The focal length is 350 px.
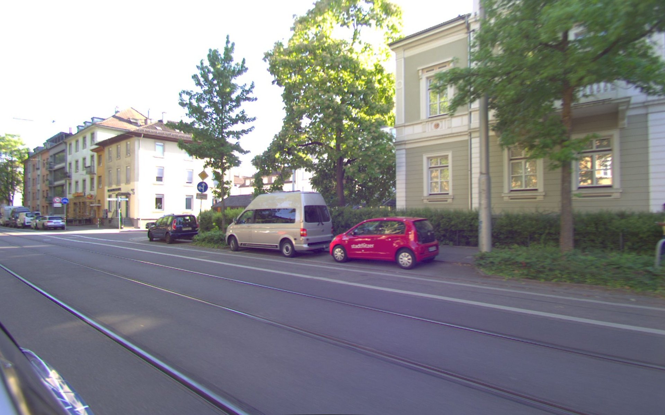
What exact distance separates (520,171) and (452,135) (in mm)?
3255

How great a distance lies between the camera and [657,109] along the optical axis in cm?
1115

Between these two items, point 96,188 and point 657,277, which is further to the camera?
point 96,188

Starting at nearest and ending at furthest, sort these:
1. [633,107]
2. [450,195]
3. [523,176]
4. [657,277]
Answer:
[657,277] < [633,107] < [523,176] < [450,195]

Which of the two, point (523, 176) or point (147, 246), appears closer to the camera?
point (523, 176)

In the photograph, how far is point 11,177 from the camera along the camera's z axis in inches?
3030

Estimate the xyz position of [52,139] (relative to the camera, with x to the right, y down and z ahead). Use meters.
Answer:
(-47.79, -11.38, 60.01)

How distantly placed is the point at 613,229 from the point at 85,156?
59.7 m

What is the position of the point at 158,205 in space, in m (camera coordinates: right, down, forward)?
(-18.85, -0.05, 38.67)

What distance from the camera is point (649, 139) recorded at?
11303 mm

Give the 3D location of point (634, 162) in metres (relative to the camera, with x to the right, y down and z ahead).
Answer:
(10.24, -1.44, 11.54)

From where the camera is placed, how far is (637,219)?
10.5 meters

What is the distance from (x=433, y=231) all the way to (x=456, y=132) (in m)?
7.01

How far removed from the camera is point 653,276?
6.82 m

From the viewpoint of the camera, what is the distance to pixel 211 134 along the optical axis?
17258 millimetres

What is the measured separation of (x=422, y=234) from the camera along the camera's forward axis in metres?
10.0

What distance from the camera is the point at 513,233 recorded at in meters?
12.6

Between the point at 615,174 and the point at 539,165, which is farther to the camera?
the point at 539,165

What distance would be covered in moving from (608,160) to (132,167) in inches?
1560

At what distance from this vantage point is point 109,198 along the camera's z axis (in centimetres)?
4162

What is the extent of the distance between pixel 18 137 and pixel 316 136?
85692 mm

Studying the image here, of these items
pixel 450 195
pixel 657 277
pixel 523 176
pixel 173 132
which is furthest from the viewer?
pixel 173 132

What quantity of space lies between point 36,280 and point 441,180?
14899 millimetres
